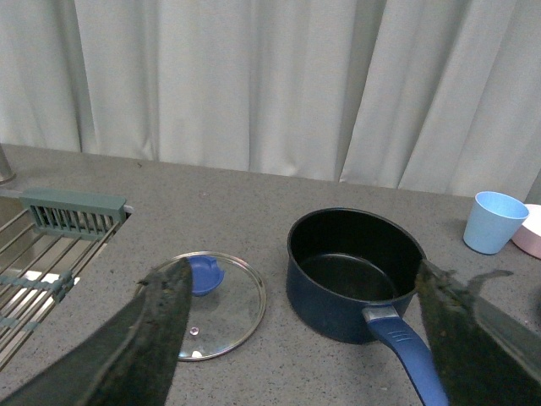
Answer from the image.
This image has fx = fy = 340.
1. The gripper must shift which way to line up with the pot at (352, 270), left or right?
right
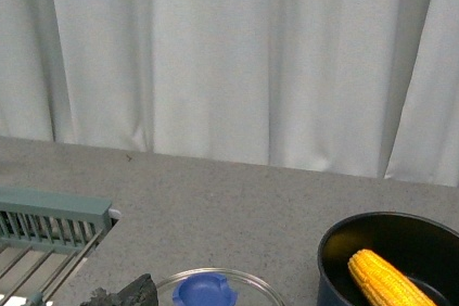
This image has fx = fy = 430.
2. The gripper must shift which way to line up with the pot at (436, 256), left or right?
right
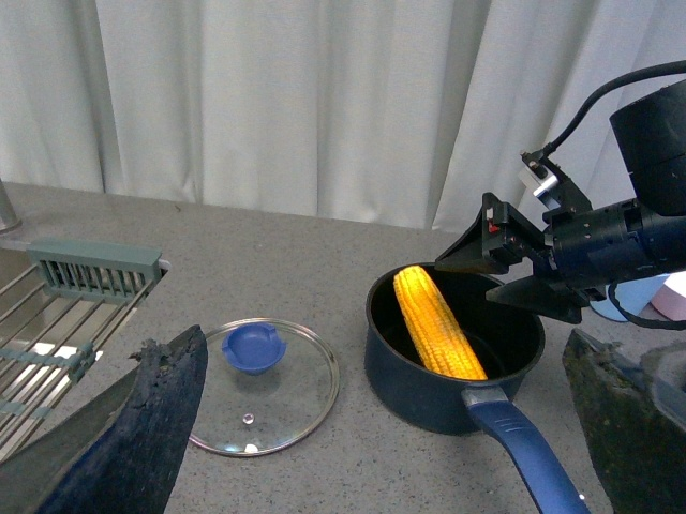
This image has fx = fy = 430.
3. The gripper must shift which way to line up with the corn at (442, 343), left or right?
right
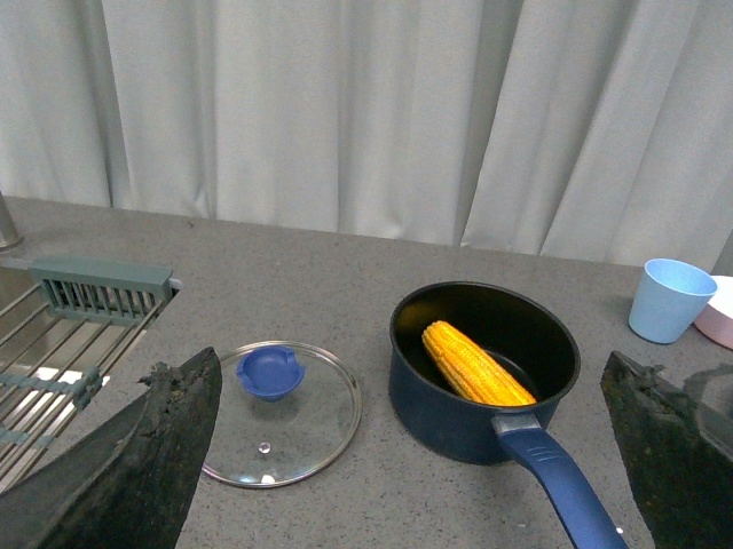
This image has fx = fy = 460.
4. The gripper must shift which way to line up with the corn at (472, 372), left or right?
right
